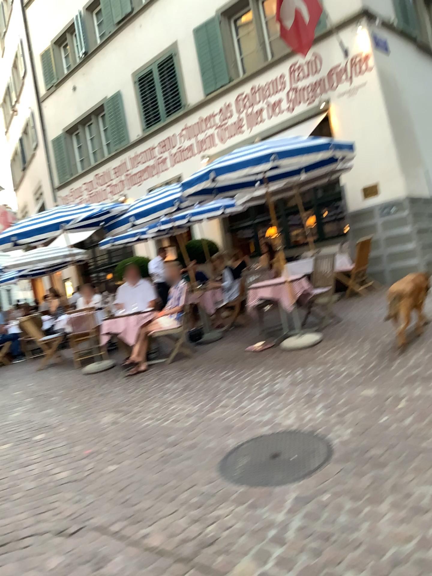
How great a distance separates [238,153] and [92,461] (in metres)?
3.11

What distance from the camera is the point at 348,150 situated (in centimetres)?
469

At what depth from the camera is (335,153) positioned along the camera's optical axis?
4.53m

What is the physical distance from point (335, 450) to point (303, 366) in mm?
1848

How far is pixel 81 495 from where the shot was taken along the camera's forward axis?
10.0 ft

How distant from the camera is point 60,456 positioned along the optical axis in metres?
3.79

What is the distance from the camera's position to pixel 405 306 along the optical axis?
4.31 metres

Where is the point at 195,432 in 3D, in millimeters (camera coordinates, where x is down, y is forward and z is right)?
(1143, 3650, -146)

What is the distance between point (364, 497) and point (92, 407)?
3.27 meters

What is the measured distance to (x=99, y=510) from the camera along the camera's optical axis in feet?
9.24

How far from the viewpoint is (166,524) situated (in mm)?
2496

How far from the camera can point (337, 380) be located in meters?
4.09

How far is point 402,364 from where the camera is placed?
4.02m

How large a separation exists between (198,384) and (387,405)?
2.08 metres

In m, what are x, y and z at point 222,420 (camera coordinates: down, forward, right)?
(1.09, 3.76, 0.06)

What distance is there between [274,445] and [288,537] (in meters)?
0.97

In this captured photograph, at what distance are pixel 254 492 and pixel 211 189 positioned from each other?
295cm

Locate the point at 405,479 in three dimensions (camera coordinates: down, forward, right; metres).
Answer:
(0.98, 2.39, 0.95)
